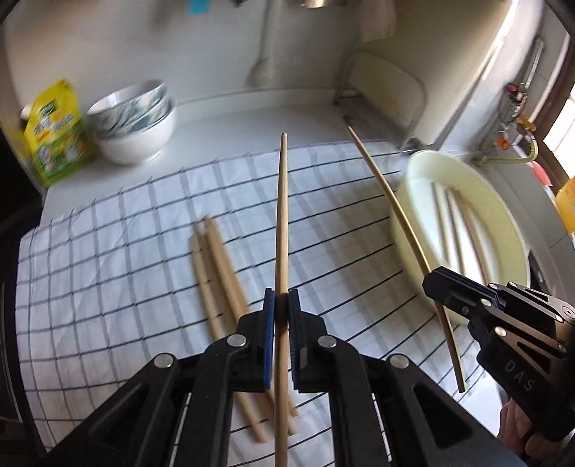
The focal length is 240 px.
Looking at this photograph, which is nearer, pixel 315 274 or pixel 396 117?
pixel 315 274

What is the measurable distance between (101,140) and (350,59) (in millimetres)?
502

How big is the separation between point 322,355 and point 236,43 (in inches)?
18.07

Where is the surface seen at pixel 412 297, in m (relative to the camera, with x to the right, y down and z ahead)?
(0.162, 0.082, 0.264)

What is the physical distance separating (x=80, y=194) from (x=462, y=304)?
1.589 feet

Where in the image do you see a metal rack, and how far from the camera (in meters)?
[389, 84], 0.359 meters

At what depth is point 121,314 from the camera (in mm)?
197

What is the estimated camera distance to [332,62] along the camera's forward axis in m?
0.411

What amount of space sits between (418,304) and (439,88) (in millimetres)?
349

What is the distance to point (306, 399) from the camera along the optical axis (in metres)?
0.188

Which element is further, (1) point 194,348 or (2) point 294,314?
(1) point 194,348

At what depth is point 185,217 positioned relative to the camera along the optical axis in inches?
10.77

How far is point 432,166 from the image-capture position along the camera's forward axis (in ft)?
1.119

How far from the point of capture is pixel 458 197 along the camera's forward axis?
13.87 inches

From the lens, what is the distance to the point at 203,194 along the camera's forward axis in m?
0.292

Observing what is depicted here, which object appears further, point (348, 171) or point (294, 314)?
point (348, 171)

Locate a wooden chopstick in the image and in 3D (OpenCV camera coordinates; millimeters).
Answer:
(281, 225), at (-4, -5, 149)

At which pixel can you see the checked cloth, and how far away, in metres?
[109, 271], 0.219 metres

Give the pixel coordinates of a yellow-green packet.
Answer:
(54,133)

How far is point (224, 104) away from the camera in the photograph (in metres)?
0.398

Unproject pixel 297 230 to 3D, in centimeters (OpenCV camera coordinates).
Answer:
(1.2, -0.4, 29.1)
